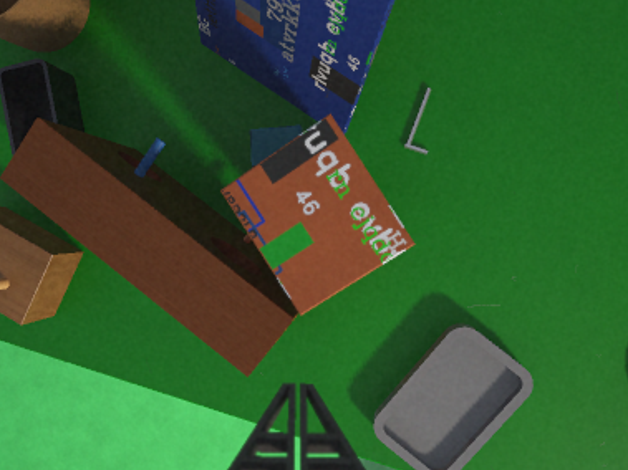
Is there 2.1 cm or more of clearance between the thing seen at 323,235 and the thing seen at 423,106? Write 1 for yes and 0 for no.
1
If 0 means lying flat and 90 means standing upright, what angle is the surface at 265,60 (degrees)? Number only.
68
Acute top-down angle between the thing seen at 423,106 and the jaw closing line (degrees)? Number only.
71
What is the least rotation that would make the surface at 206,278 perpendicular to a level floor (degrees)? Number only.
90
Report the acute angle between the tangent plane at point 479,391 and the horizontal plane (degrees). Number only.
0
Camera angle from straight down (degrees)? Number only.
6
